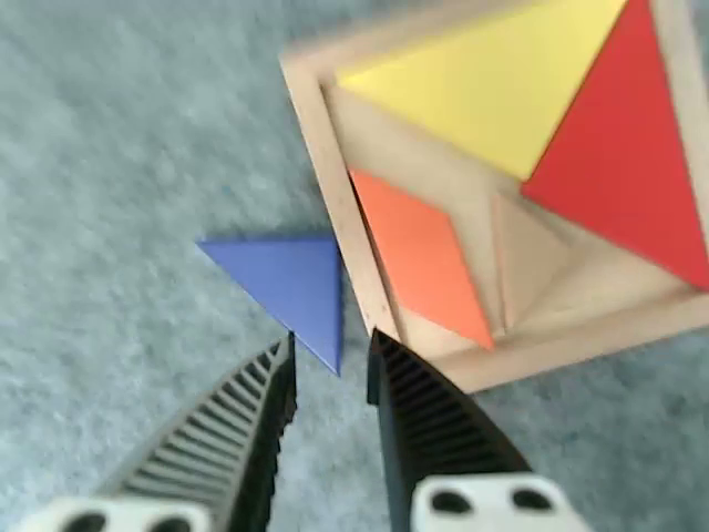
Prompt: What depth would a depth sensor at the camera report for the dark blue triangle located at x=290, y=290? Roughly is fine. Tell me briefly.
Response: About 174 mm.

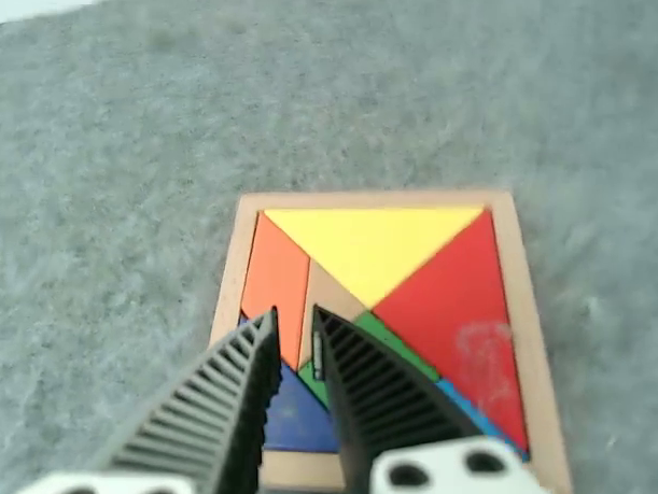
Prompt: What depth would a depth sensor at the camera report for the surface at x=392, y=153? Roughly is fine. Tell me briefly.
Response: About 235 mm.

